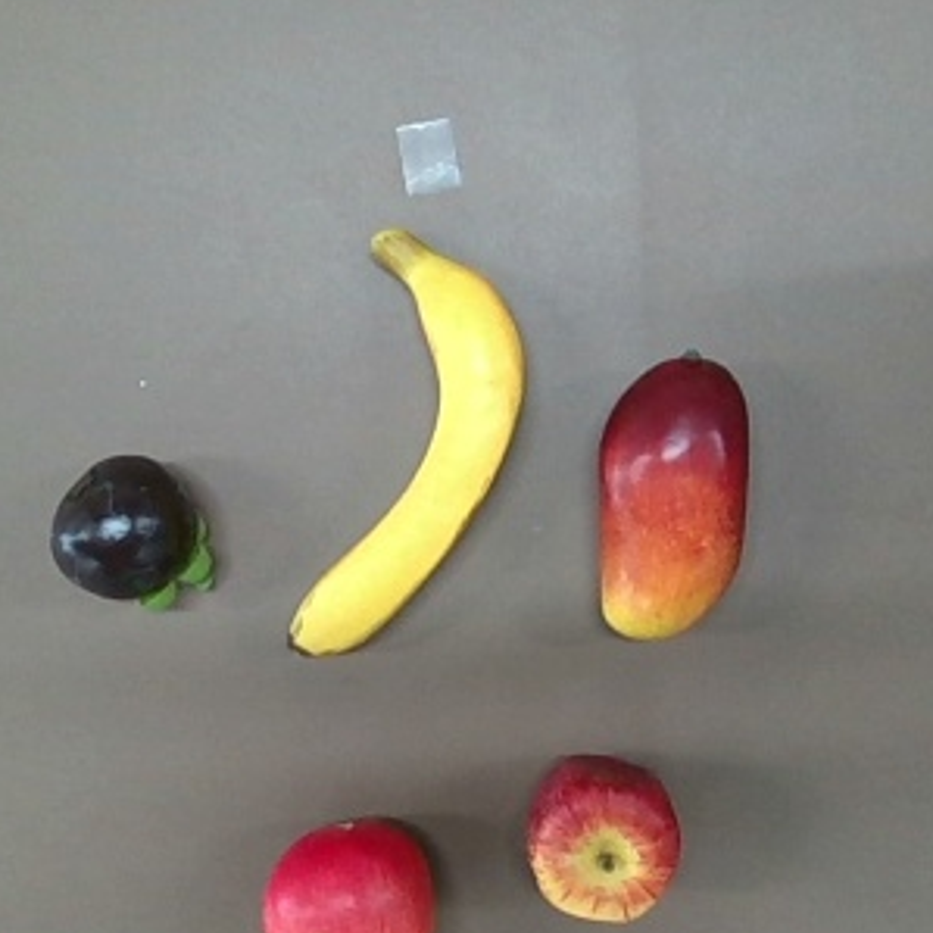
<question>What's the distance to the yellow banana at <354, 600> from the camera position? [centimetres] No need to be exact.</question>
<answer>52cm</answer>
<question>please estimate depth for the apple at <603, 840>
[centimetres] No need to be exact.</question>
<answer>51cm</answer>
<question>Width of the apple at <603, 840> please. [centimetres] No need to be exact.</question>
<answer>6cm</answer>
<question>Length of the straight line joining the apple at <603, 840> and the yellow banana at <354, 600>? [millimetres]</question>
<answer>148mm</answer>
